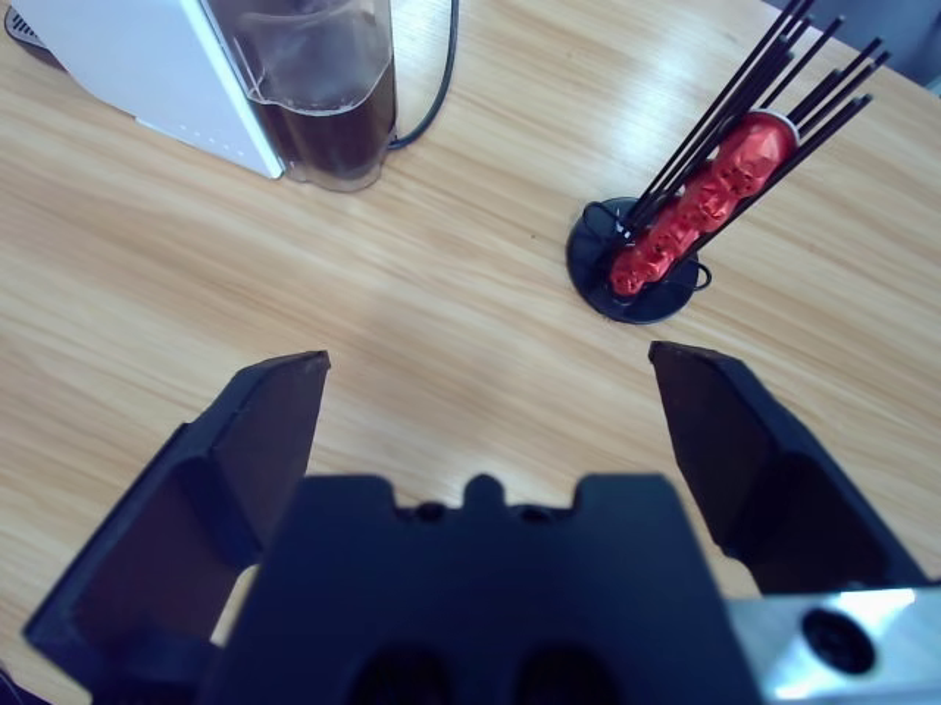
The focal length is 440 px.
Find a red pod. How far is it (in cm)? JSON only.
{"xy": [759, 146], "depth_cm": 19.5}
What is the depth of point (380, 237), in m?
0.34
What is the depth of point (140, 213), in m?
0.32
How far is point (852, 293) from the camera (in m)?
0.39
